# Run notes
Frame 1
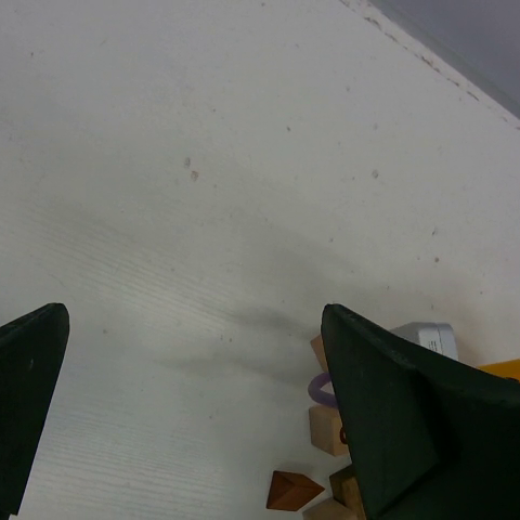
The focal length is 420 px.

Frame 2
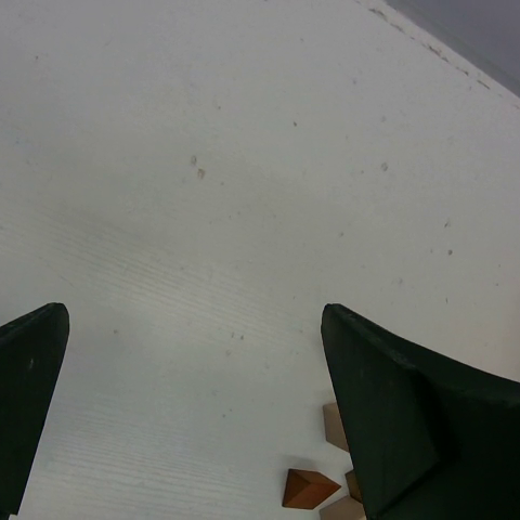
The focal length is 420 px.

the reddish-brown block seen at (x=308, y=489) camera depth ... 0.311 m.
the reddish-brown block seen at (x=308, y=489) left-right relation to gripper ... Right.
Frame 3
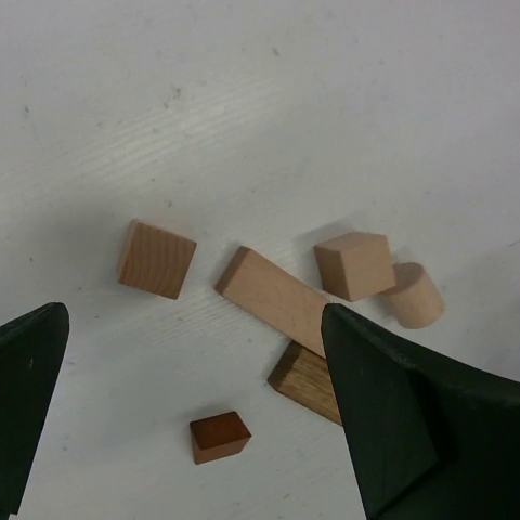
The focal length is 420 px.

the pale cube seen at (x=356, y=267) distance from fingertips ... 0.112 m.
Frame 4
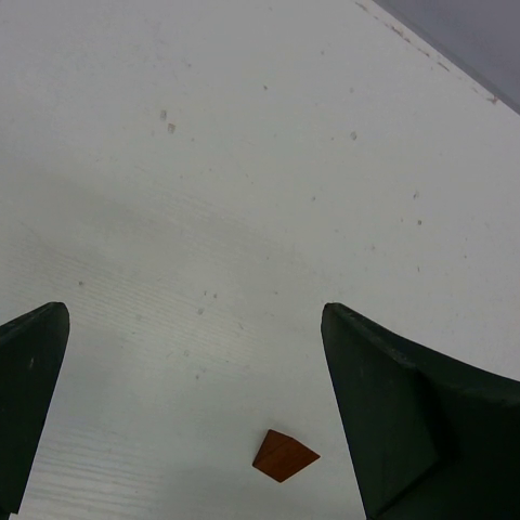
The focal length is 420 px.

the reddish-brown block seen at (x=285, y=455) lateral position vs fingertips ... 0.060 m to the right.
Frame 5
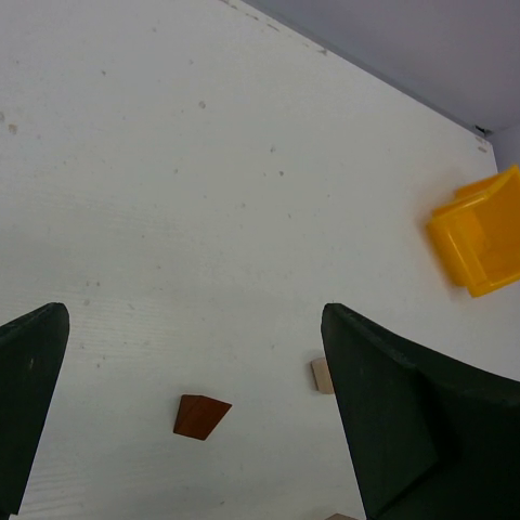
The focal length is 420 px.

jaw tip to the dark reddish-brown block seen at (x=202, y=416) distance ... 0.198 m.
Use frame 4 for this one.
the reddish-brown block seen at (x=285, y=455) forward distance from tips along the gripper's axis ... 0.018 m.
